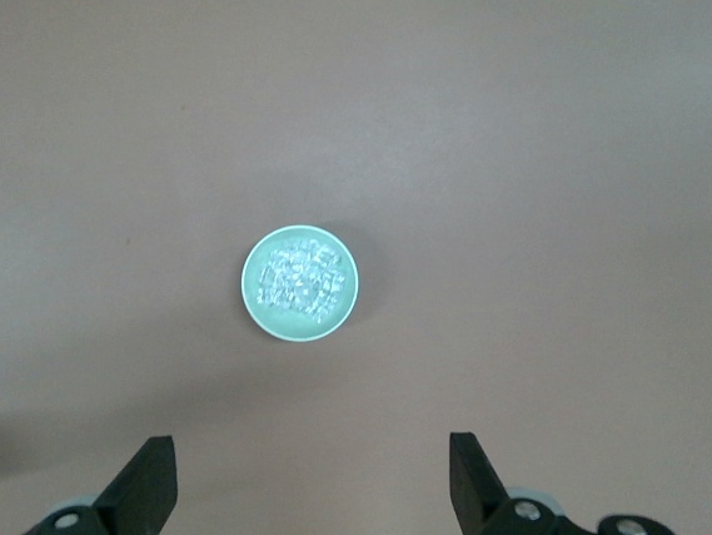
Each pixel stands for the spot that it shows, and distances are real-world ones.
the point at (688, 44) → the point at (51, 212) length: 0.830 m
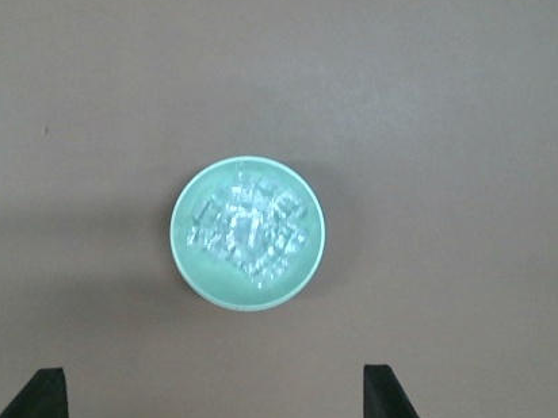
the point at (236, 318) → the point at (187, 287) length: 0.057 m
